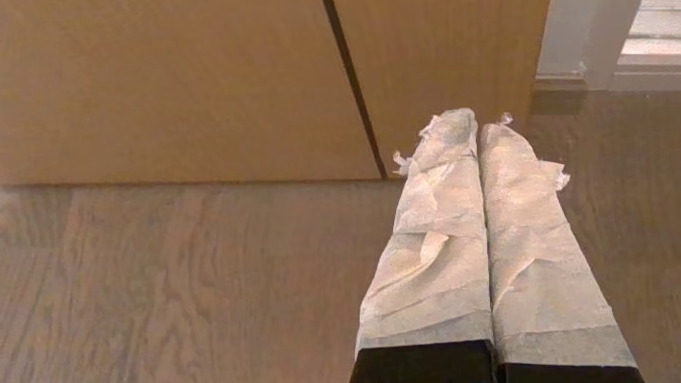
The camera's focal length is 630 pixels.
Check whether the distance from the camera to the surface at (1, 314) is below 180 cm. Return a boolean. -> true
Camera distance of the surface at (60, 28) (cm)? -> 49.9 cm
Distance of the surface at (401, 99) from the lens (cm)? -> 57.0 cm
Straight-line distance, the surface at (1, 314) to the surface at (173, 239) (cm)? -> 22.1 cm
Quick one: the surface at (223, 171) or the surface at (442, 95), which is farther out from the camera? -> the surface at (223, 171)
The surface at (173, 239) vs the surface at (82, 65), which is nearer the lens? -> the surface at (82, 65)
Judging from the image, how far is the surface at (82, 65) from the surface at (223, 171) (cm)? -> 24.4 cm
